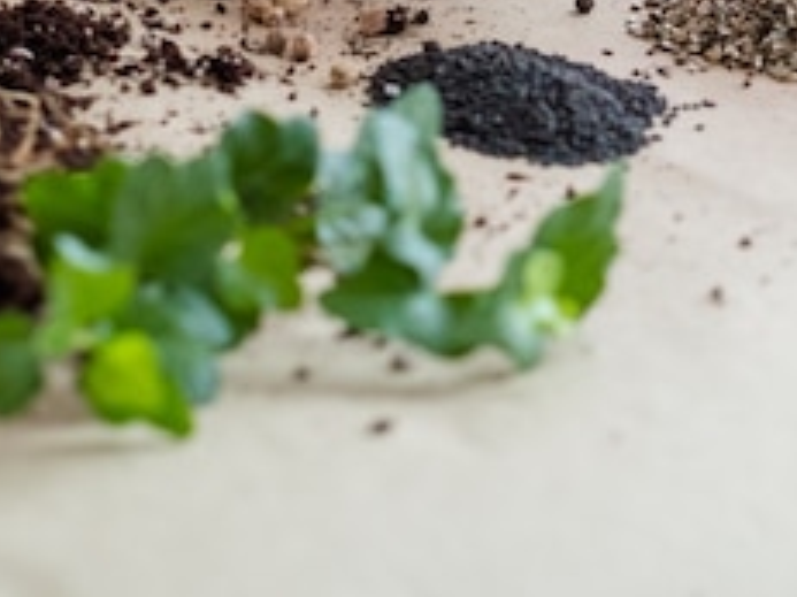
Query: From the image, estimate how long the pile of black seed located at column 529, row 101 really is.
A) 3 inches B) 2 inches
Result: A)
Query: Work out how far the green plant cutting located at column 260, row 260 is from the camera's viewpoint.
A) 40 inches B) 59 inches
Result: A)
